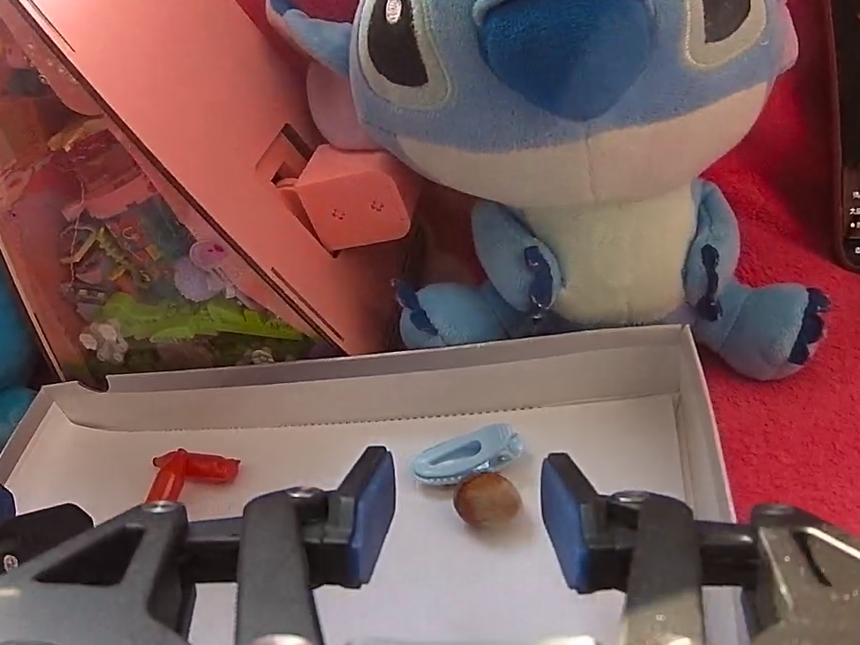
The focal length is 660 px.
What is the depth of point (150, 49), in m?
0.20
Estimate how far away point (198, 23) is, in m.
0.23
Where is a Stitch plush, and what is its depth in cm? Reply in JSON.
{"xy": [568, 32], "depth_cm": 15.9}
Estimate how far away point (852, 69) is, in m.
0.24
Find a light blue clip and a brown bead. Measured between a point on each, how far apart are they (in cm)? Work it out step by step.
Light blue clip: at (494, 446), depth: about 21.7 cm
Brown bead: at (489, 498), depth: about 20.1 cm
Gap across the image: about 1.4 cm
Depth gap = 21.7 - 20.1 = 1.6 cm
Distance = sqrt(gap across the image^2 + depth gap^2) = sqrt(1.4^2 + 1.6^2) = 2.1 cm
